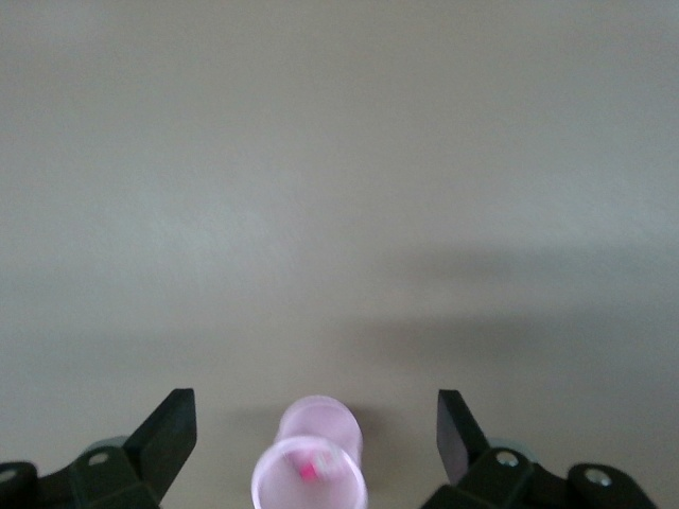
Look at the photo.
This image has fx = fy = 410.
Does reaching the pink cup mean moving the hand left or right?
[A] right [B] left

B

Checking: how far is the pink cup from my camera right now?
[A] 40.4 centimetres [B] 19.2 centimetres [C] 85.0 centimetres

A

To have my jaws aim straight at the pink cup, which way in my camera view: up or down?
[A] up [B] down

B

